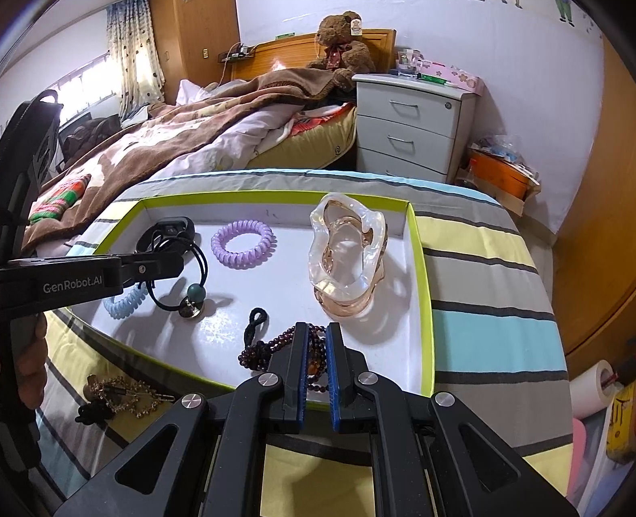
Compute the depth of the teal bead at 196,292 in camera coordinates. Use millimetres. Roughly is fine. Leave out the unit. 148
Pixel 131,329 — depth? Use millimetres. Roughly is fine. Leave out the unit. 142
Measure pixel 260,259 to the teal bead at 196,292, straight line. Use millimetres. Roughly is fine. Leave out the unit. 56
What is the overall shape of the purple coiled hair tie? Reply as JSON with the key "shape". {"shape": "ring"}
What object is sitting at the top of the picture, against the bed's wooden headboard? It is a brown teddy bear.
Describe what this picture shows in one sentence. A gripper reaches over a white tray with a green rim holding hair ties and a clear hair claw on a striped cloth, with a bed and a grey chest of drawers in the background.
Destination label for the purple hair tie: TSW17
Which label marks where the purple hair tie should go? The purple hair tie should go to the place labelled TSW17.
